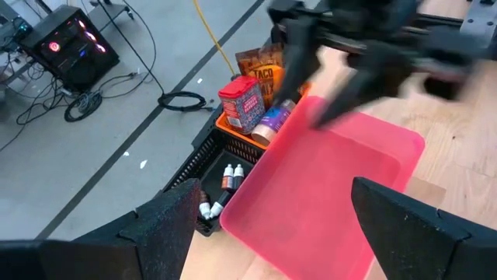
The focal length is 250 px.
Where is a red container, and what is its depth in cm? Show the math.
Position in the image: (242, 101)
Edges: (235, 78), (252, 130)
Size in the image = √((252 - 235)² + (130 - 78)²) = 55 px
Actual size ≈ 9.4 cm
Depth = focal length · actual size / size in the image = 250 · 9.4 / 55 = 42.7 cm
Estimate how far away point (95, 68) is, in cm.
208.1
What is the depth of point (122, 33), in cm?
242.1
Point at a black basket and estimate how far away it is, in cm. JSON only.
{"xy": [206, 168], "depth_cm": 45.3}
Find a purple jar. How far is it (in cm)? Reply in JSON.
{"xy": [273, 123], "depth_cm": 42.4}
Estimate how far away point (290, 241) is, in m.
0.37
